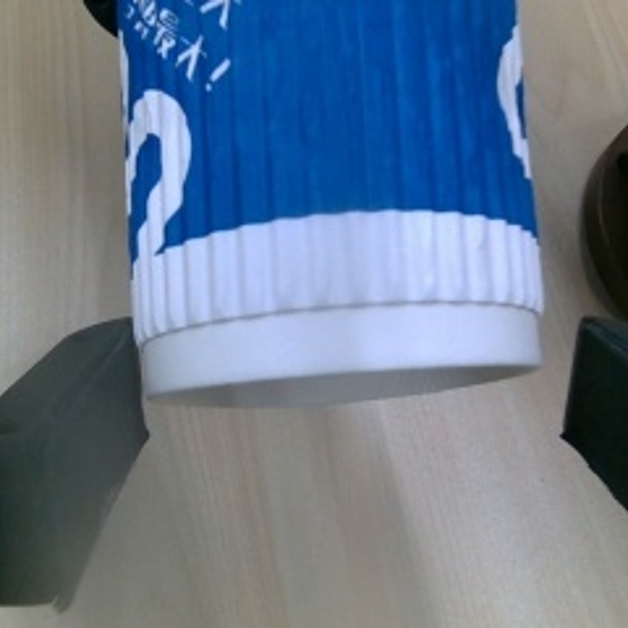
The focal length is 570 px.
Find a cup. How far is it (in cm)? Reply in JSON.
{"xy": [336, 281], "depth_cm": 6.1}
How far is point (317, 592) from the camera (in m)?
0.160
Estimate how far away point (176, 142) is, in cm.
6.7
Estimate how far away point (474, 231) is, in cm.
6.4
